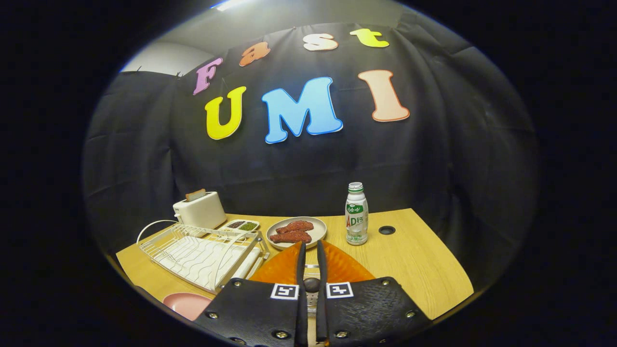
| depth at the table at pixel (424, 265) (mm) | 239 |
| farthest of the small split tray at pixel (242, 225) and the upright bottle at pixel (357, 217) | small split tray |
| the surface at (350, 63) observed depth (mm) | 522 |
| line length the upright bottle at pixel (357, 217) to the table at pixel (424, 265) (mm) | 232 |
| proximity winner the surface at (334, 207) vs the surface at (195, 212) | surface at (195, 212) |
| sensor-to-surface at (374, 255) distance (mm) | 342 |
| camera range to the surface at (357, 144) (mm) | 597 |
